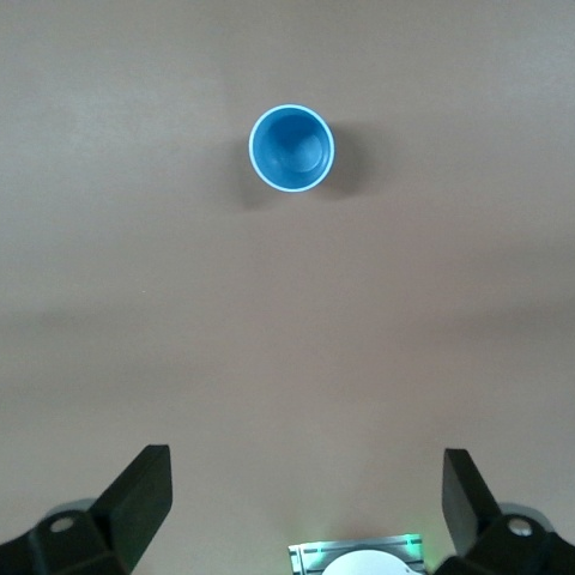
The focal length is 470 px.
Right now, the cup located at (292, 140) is 43 centimetres from the gripper tips.
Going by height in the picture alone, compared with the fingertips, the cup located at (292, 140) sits higher.
